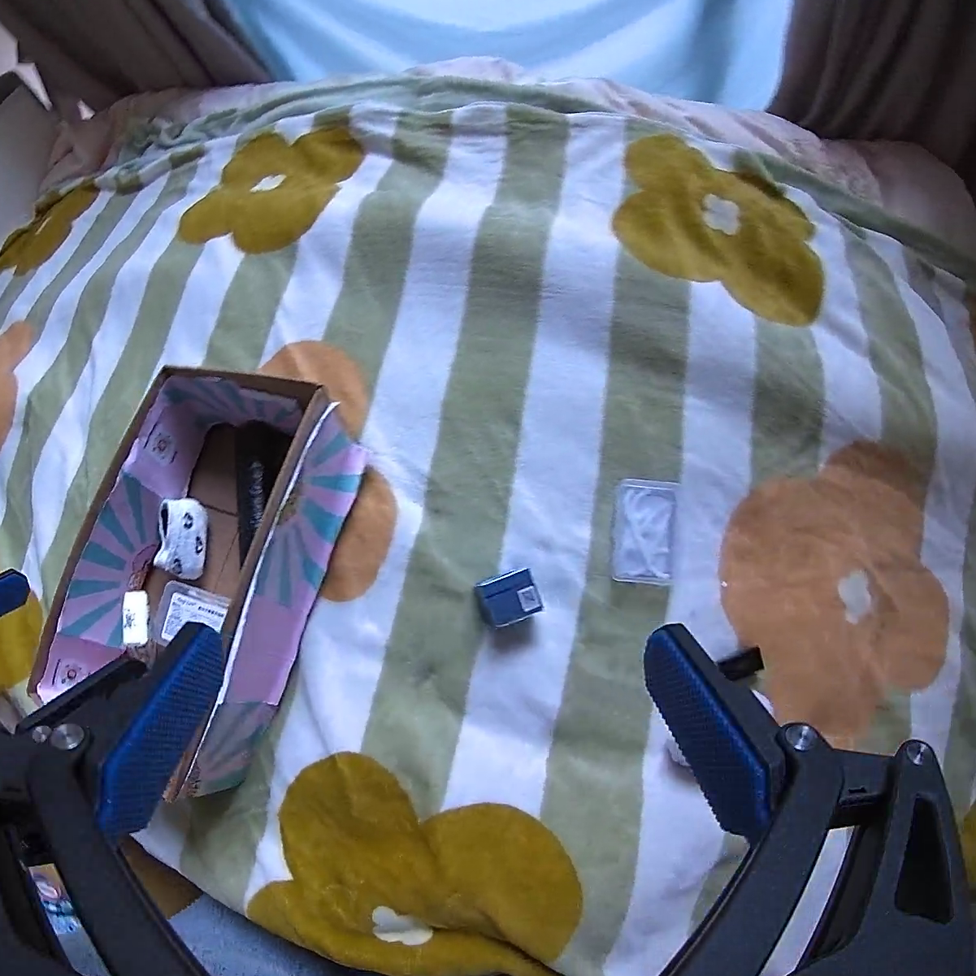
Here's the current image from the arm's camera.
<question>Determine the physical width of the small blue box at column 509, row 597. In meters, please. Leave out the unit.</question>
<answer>0.045</answer>
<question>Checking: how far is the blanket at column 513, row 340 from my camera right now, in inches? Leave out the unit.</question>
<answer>17.1</answer>
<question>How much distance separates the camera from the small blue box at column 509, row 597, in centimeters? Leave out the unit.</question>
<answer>34.2</answer>
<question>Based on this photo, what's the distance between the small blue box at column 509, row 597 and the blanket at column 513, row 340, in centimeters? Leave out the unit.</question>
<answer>23.1</answer>
